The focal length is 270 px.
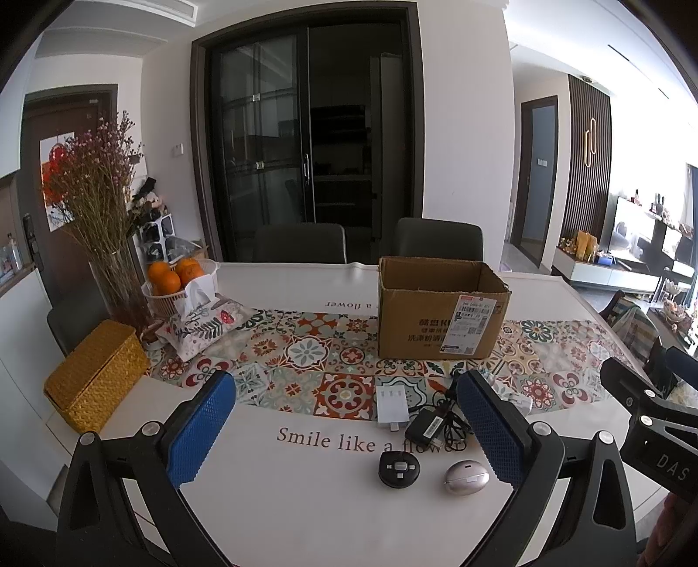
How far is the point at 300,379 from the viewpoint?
47.2 centimetres

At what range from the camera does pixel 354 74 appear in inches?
54.79

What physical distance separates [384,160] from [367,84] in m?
0.602

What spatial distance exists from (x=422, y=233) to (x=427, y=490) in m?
0.911

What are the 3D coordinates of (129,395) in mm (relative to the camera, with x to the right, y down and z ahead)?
(-455, 208, 397)

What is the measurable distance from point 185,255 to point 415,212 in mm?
1670

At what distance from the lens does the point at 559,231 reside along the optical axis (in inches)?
84.65

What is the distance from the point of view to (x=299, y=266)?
2.986 ft

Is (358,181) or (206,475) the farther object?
(358,181)

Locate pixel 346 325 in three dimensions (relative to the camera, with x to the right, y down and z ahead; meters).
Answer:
(0.001, 0.066, 0.614)

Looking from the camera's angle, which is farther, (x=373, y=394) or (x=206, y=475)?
(x=373, y=394)

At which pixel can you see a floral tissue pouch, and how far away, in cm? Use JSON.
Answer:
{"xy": [205, 323], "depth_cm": 53.2}

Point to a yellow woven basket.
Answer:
[94, 375]

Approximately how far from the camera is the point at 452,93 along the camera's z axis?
45.86 inches

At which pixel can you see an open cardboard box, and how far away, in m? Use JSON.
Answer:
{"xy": [440, 310], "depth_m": 0.436}

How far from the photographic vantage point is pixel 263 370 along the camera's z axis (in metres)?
0.491

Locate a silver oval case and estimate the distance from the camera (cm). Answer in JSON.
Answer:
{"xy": [466, 477], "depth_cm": 26.3}

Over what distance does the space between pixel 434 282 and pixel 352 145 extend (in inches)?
61.86

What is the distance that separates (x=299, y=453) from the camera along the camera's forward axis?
1.114ft

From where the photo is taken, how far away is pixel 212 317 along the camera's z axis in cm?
54.9

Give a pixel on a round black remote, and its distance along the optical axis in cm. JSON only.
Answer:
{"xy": [399, 468], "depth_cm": 29.0}

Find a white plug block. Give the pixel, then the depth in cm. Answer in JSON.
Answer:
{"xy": [391, 403], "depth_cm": 39.9}

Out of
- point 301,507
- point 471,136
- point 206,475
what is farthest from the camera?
point 471,136
